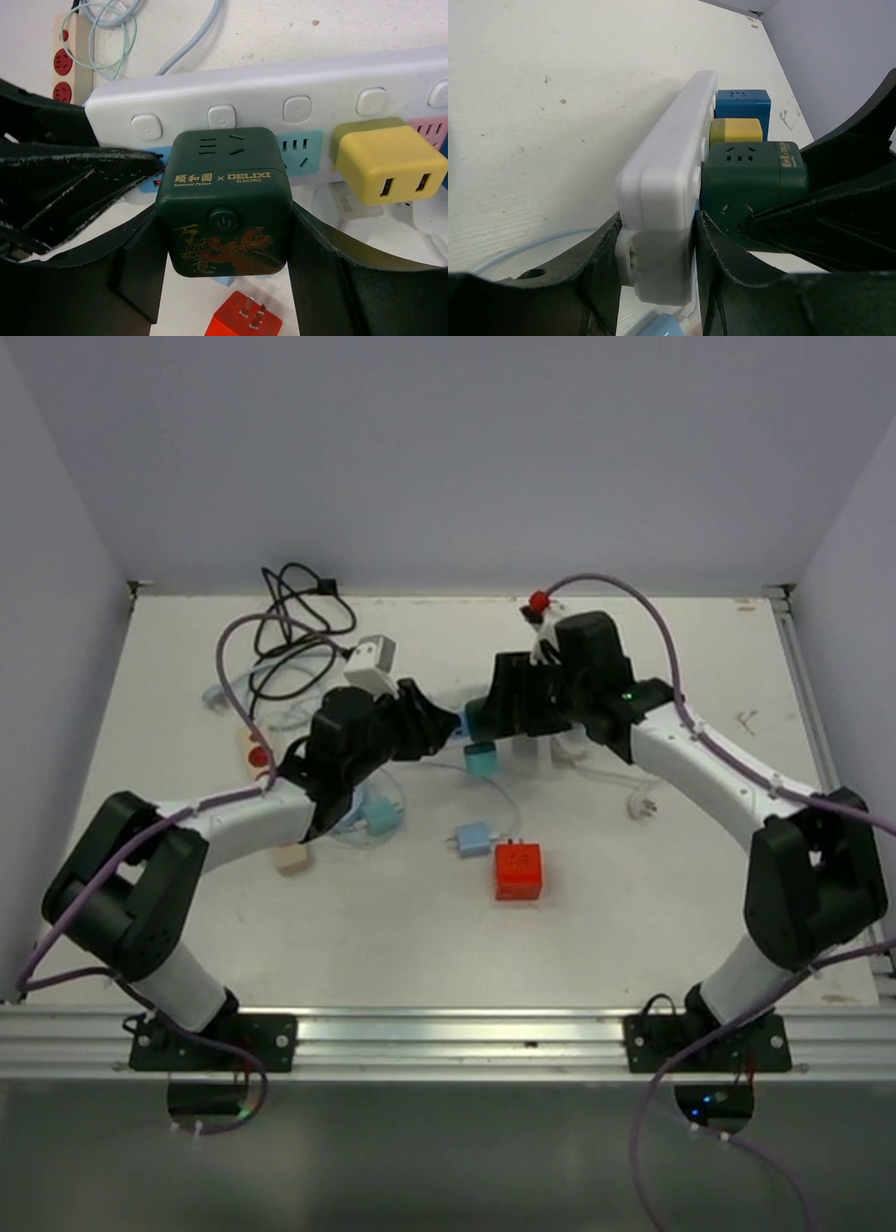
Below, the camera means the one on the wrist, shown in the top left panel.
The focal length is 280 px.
Operator: How broad is the dark green cube plug seen at 224,203, in m?
Robot: about 0.055 m
Operator: Pick the nearer of the beige strip seen at 63,56 and the dark green cube plug seen at 224,203.
Robot: the dark green cube plug
Operator: Please report the distance between the lens and the yellow plug seen at 388,161. Use m.
Robot: about 0.125 m
Operator: Work out how far the dark green cube plug seen at 224,203 is from the beige strip seen at 63,56. Use m.
Robot: about 0.382 m
